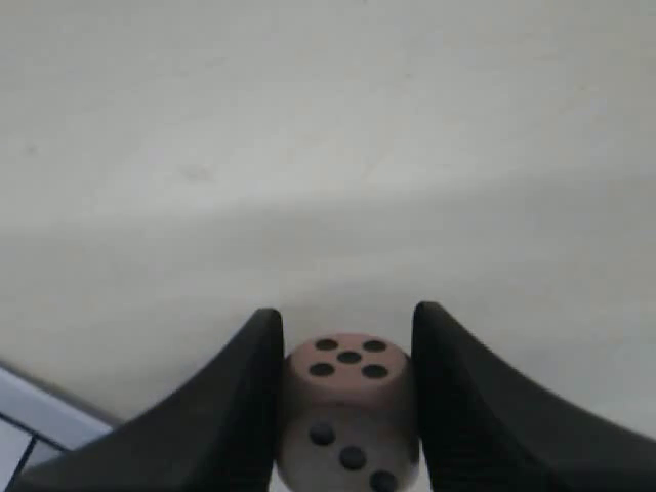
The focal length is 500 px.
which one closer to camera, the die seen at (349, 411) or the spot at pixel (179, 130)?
die seen at (349, 411)
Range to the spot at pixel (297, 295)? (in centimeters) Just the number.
19.8
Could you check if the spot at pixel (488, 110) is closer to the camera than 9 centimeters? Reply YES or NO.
NO.
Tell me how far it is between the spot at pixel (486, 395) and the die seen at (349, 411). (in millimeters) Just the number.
34
